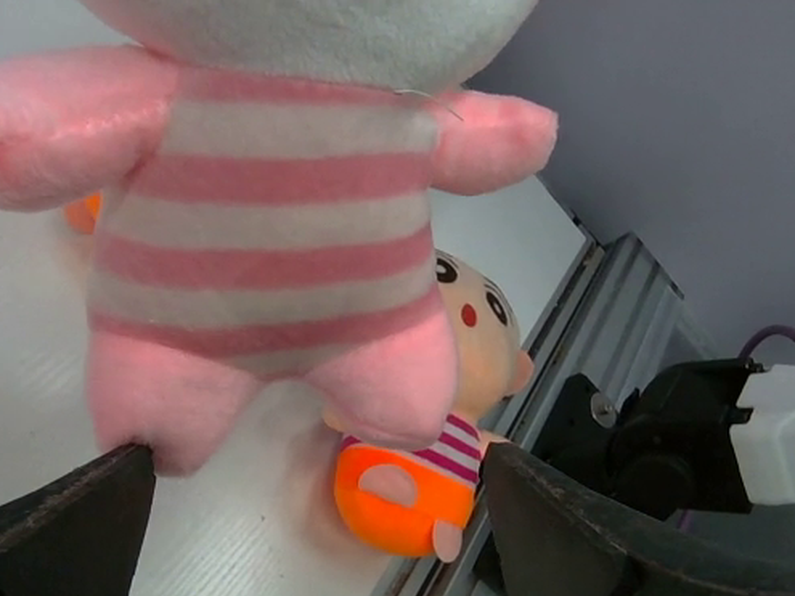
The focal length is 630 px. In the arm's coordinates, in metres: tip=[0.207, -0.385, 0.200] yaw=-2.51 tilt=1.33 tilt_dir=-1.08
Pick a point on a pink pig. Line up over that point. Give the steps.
Pink pig: pixel (264, 146)
Where the gripper would land: (133, 555)
Error right in the image ≈ -0.035 m, ignoring height (the point only appears right of the landing spot because of the viewpoint)
Error up in the image ≈ 0.040 m
Image right, in the arm's axes = (cos(yaw), sin(yaw)) = (cos(-2.51), sin(-2.51)) = (-0.807, -0.590)
Image up, in the arm's axes = (-sin(yaw), cos(yaw)) = (0.590, -0.807)
Move = error right × image right + error up × image up = -0.035 × (-0.807, -0.590) + 0.040 × (0.590, -0.807) = (0.052, -0.012) m
Target = tip + move = (0.207, -0.385) + (0.052, -0.012) = (0.259, -0.397) m
Distance to move = √(0.052² + (-0.012)²) = 0.053 m
Lined up already (within 0.02 m)? 0.053 ≥ 0.02, so no
